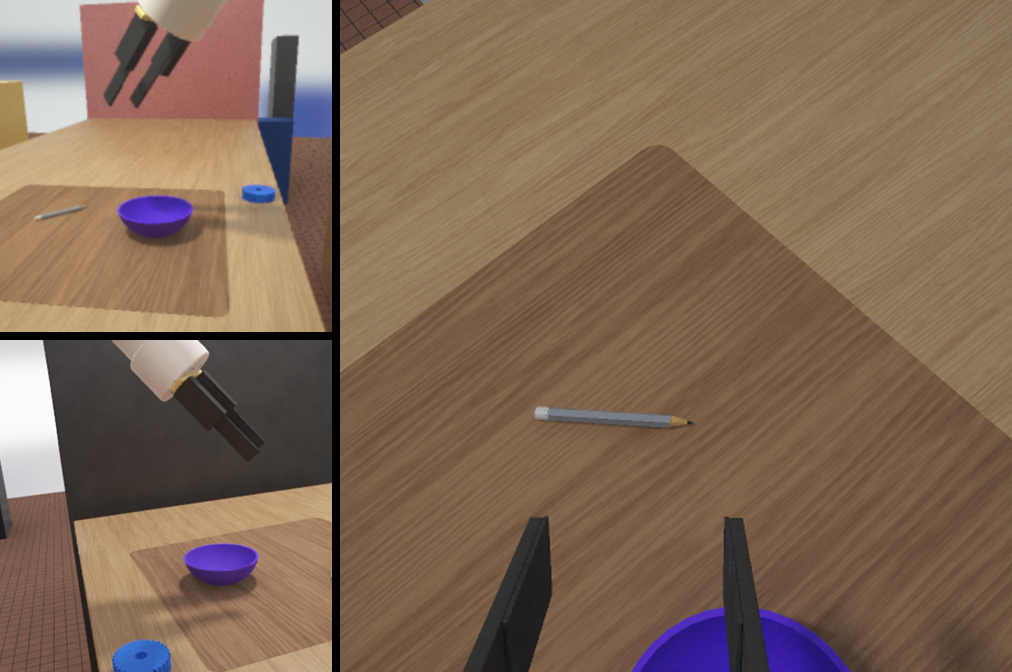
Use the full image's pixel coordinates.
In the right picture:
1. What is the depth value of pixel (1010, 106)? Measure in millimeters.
410 mm.
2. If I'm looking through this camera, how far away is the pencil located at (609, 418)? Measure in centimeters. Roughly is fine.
Its depth is about 35 cm.
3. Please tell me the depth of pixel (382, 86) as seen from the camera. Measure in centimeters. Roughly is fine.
It's about 50 cm away.
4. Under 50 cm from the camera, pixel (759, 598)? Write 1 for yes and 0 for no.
1
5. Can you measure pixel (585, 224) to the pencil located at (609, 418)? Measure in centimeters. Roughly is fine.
They're about 13 cm apart.
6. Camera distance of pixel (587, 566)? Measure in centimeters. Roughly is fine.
Approximately 33 cm.
